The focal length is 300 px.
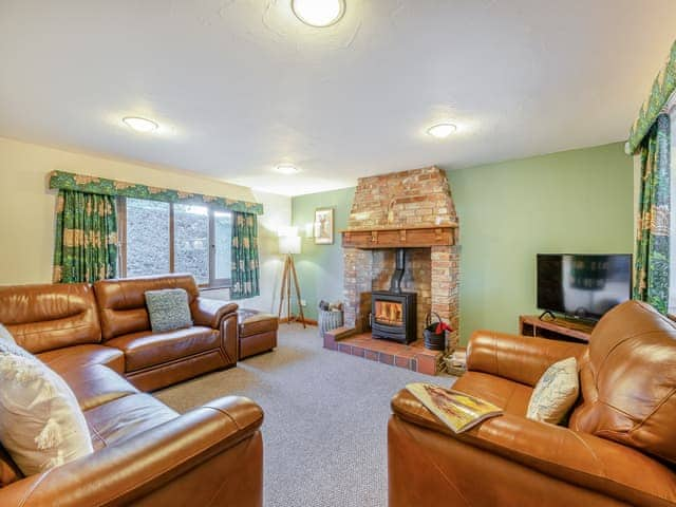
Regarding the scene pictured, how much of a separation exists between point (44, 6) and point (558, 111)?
310 cm

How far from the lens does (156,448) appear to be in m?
0.90

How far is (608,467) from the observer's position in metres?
0.81

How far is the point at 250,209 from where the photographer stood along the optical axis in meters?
4.79

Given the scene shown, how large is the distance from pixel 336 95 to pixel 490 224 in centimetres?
252

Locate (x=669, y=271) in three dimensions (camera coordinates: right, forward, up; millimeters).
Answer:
(2203, 1987, -123)

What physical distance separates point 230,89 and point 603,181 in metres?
3.48

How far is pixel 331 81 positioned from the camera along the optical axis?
73.5 inches

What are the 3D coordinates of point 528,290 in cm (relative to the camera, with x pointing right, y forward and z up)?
(214, 335, -42)

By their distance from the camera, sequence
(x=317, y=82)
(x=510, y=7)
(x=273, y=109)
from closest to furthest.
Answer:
(x=510, y=7) < (x=317, y=82) < (x=273, y=109)

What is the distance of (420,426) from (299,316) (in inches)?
174

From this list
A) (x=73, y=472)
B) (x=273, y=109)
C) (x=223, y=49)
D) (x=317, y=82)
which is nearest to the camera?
(x=73, y=472)

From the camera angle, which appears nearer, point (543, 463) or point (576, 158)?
point (543, 463)

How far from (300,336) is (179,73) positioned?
356 cm

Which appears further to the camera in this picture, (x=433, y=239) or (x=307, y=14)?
(x=433, y=239)

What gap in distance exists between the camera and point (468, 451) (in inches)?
40.6

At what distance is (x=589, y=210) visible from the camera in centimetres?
302

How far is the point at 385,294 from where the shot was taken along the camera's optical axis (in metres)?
3.98

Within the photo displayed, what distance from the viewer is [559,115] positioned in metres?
2.32

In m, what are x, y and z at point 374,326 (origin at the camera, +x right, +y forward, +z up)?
(0.49, 4.00, -0.98)

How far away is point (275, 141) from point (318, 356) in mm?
2462

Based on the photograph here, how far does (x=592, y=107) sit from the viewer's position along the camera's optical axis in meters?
2.18

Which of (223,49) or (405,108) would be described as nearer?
(223,49)
